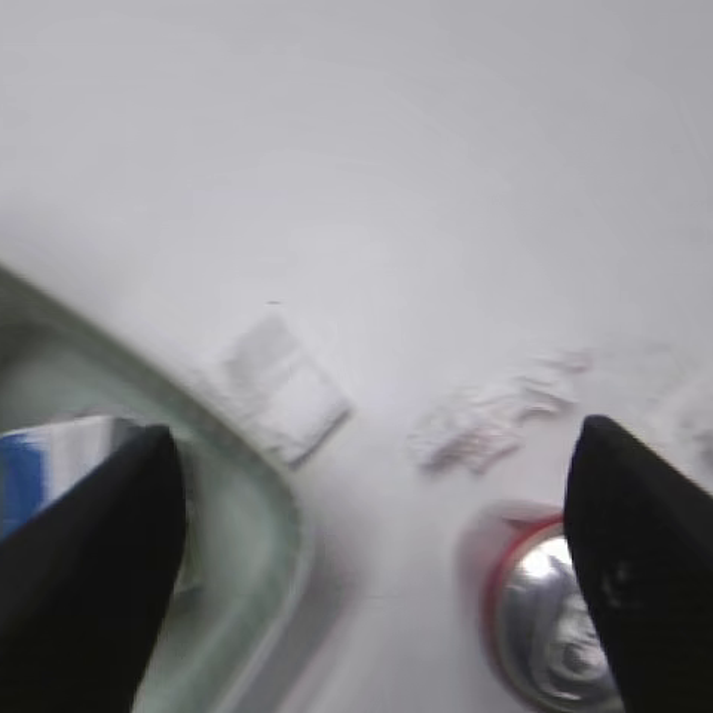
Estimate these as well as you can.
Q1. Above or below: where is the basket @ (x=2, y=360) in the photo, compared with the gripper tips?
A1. above

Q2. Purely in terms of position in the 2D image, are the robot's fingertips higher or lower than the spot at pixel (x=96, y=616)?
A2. higher

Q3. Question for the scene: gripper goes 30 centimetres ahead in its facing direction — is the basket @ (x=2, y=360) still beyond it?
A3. no

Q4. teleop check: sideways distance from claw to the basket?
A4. 17.7 centimetres left

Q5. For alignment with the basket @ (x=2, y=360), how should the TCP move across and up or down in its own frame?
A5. 17.7 centimetres left and 8.6 centimetres down

